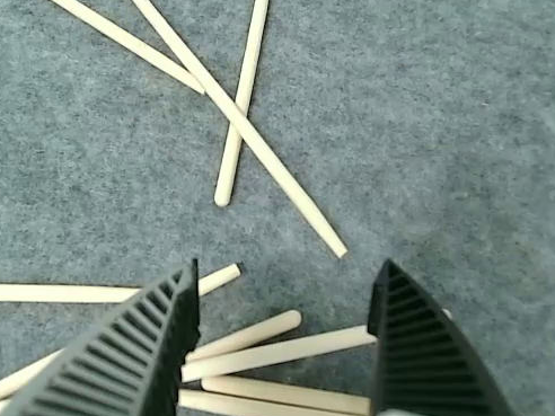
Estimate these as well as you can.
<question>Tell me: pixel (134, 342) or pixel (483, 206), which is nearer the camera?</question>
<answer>Pixel (134, 342) is the nearer one.</answer>
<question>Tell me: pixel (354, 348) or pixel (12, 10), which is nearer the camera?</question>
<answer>Pixel (354, 348) is the nearer one.</answer>
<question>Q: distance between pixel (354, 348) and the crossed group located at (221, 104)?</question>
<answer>approx 9.9 cm</answer>
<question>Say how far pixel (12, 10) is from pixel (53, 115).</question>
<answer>It's about 5.3 cm.</answer>
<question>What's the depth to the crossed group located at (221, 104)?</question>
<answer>The depth is 19.0 cm.</answer>
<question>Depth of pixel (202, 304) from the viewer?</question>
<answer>The depth is 16.7 cm.</answer>
